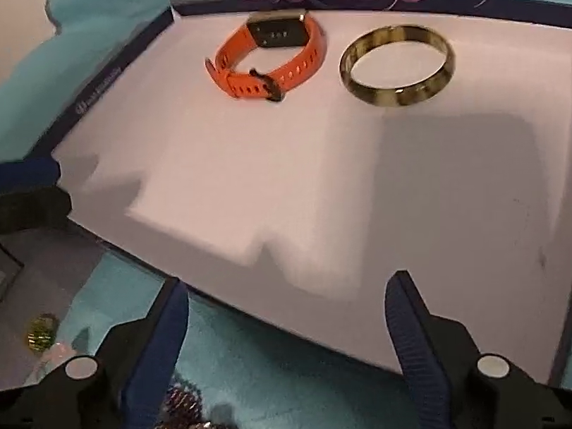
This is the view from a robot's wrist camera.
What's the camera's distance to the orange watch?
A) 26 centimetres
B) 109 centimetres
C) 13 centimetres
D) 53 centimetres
A) 26 centimetres
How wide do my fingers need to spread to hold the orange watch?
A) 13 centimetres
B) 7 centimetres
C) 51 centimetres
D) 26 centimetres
B) 7 centimetres
